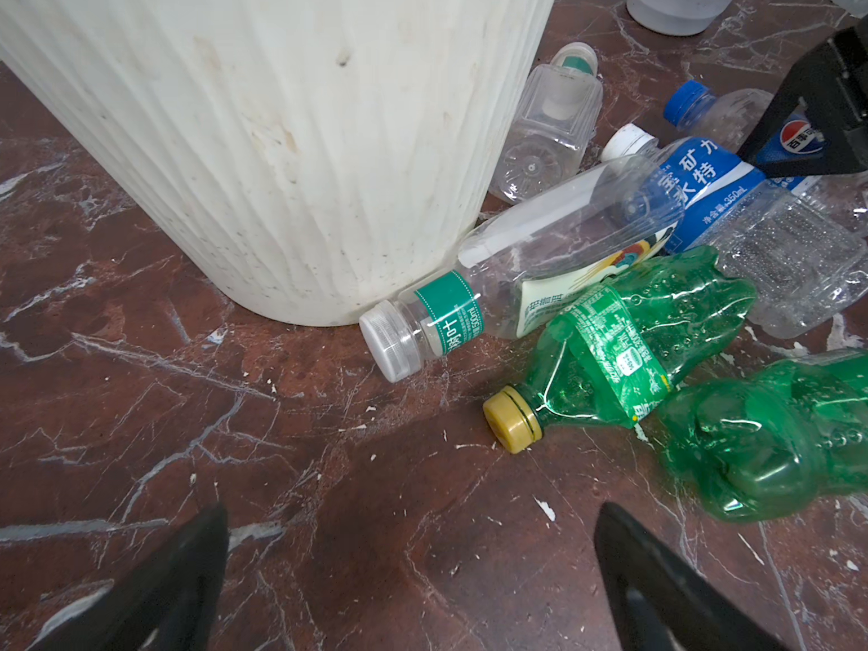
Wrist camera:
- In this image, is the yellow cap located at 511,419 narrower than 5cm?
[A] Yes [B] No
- [A] Yes
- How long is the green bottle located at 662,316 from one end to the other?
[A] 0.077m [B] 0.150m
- [B] 0.150m
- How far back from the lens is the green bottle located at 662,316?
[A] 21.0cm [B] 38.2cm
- [A] 21.0cm
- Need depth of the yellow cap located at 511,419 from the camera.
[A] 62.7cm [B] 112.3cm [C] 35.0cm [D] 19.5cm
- [D] 19.5cm
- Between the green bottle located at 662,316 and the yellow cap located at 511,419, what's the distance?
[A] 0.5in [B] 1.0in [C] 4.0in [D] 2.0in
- [C] 4.0in
